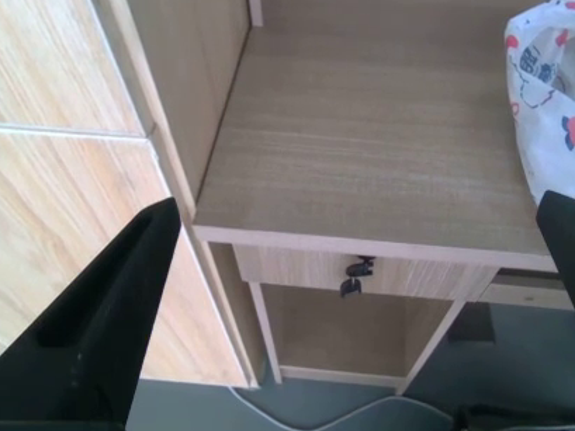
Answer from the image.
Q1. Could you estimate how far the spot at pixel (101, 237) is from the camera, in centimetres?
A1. ~50.2 cm

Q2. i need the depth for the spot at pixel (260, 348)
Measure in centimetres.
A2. ~93.1 cm

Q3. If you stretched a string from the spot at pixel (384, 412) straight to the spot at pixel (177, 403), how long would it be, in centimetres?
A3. ~46.3 cm

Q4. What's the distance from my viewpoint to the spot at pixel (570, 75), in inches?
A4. ~21.8 in

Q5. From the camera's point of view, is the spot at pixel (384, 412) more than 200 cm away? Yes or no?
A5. no

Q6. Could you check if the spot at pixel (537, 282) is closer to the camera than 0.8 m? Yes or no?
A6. yes

